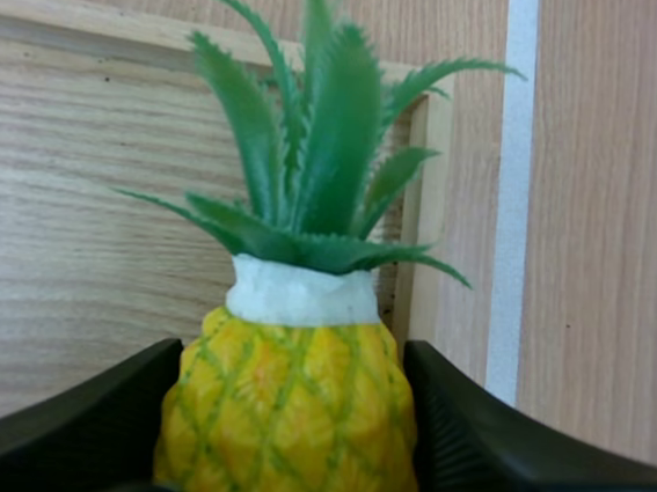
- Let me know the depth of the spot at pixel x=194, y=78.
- 13.3 centimeters, roughly.
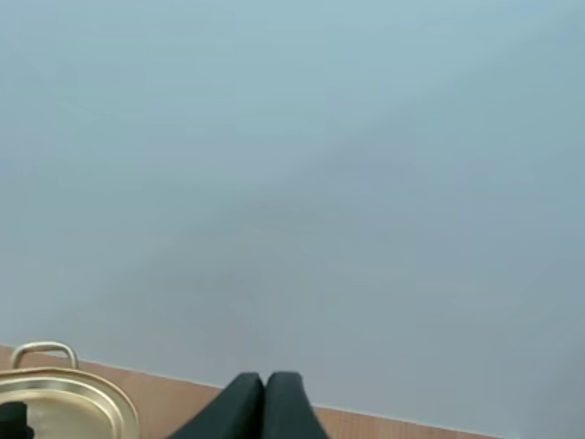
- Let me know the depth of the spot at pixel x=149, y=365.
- 58.8 centimeters, roughly.
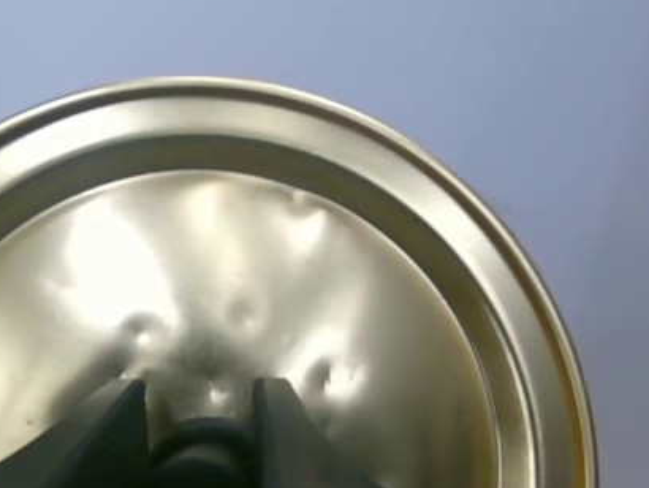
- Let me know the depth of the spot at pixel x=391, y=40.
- 33.7 centimeters, roughly.
